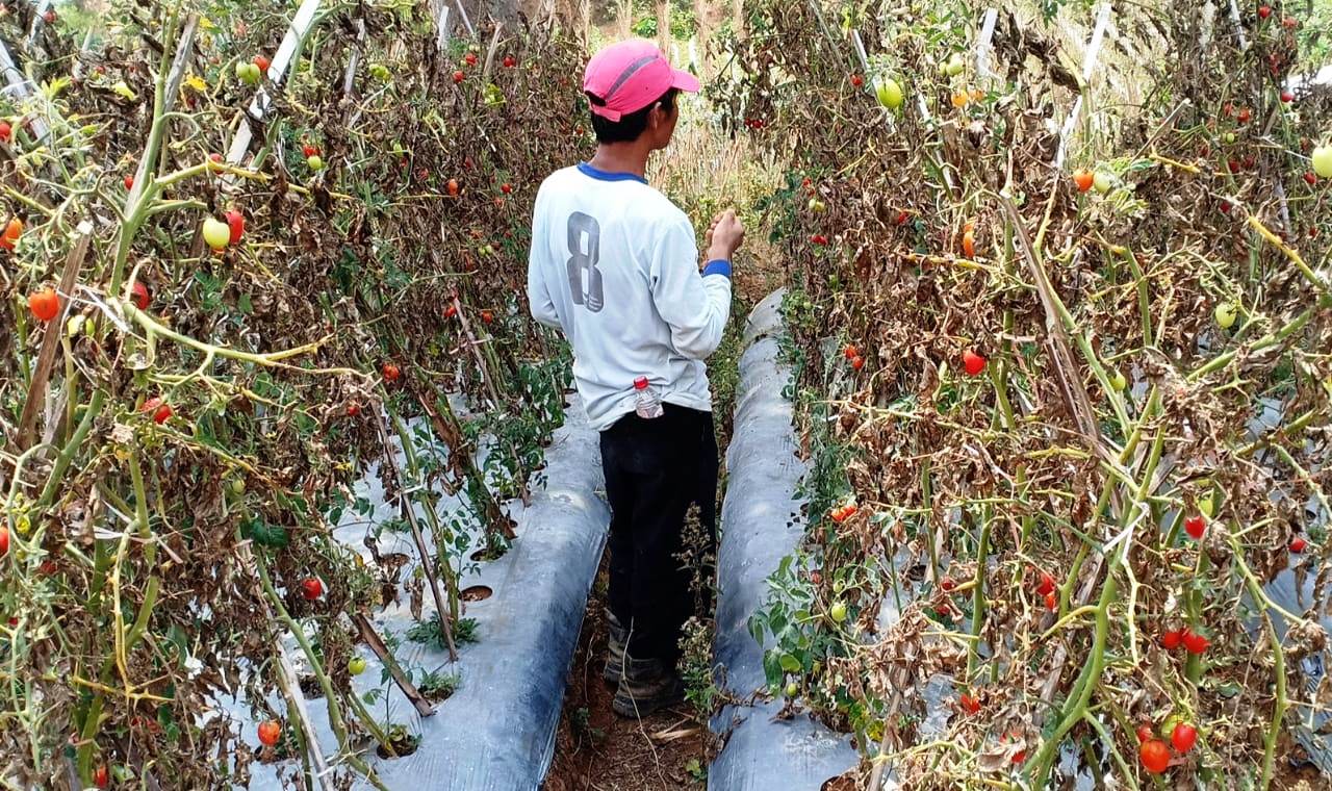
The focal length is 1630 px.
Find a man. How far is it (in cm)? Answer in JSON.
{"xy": [634, 338], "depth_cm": 389.4}
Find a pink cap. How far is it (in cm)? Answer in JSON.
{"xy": [632, 77], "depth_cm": 373.5}
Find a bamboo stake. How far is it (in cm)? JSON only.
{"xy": [417, 538], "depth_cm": 393.7}
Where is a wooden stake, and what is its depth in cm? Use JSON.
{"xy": [391, 665], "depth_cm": 371.2}
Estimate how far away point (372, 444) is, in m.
3.816
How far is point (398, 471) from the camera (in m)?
3.917
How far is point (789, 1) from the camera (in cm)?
490.2
